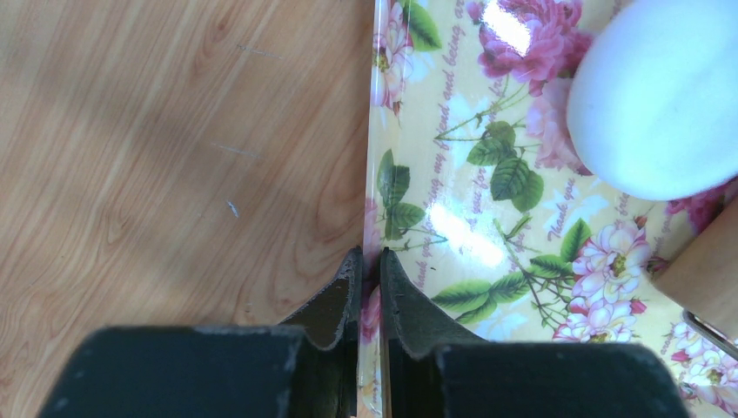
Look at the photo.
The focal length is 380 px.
1. Looking across the image horizontally, which side of the white dough @ 652,112 are the gripper fingers on?
left
2. Would the fingertips stop short of the white dough @ 652,112 with the gripper advancing 1.1 in? Yes or no?
no
3. The white dough @ 652,112 stays where it is. Does the flowered tray @ 531,248 need to move up or down in the image to get there?
up
4. Should the gripper move to the right or to the left in order to line up with the flowered tray @ 531,248?
right
